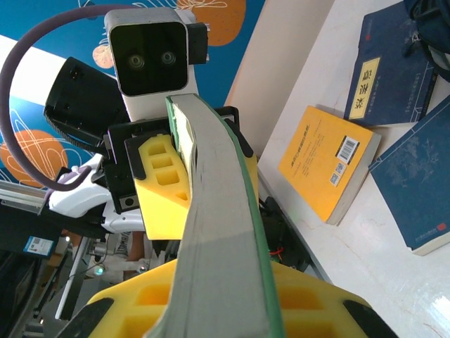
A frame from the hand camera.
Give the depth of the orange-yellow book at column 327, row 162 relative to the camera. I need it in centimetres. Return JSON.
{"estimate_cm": 43.0}

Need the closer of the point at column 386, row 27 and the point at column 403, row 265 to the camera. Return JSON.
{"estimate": "point at column 403, row 265"}

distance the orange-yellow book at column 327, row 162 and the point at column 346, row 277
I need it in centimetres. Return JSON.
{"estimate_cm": 16.9}

